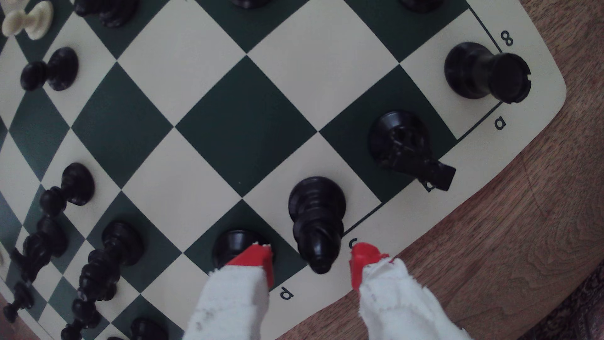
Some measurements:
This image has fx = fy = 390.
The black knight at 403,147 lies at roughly 10.4 cm from the camera.
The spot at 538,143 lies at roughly 13.6 cm from the camera.
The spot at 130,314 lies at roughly 15.9 cm from the camera.
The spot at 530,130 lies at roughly 13.2 cm from the camera.
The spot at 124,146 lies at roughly 13.2 cm from the camera.
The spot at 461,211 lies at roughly 14.5 cm from the camera.
